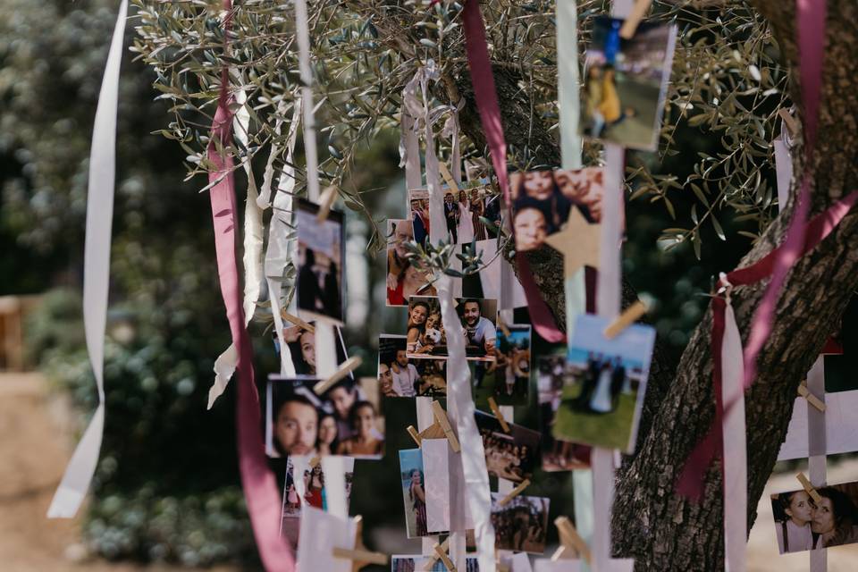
### I'd like the distance from the camera to the gold star cutout.
1.50 metres.

### What's the z-distance of the paper card at 603,385 from the camera?
1.45 metres.

### From where the camera is, is point 437,461 the more distant one compared to point 613,406? Return a boolean.
True

### nearer the camera? point 835,7 or point 492,328
Point 835,7.

### What's the straight distance from the paper card at 603,385 over to point 492,328?
0.46 metres.

